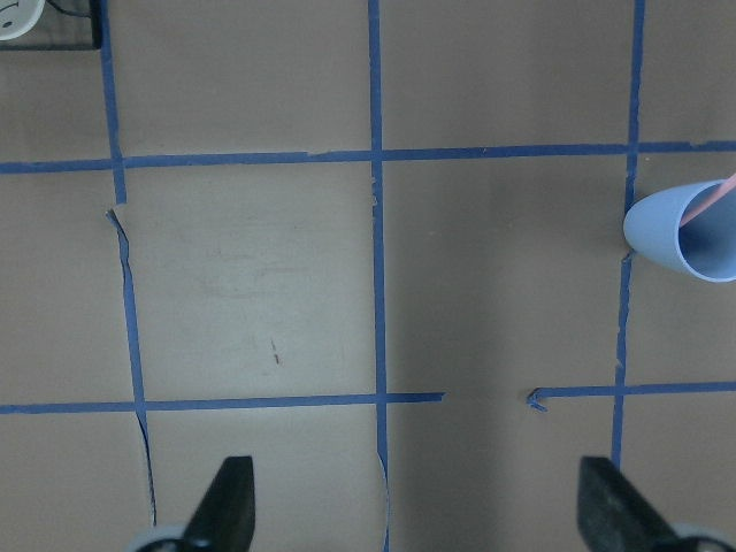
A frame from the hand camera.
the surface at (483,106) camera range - 48.7 centimetres.
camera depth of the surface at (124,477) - 53.8 centimetres.
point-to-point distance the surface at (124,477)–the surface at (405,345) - 31.5 centimetres.
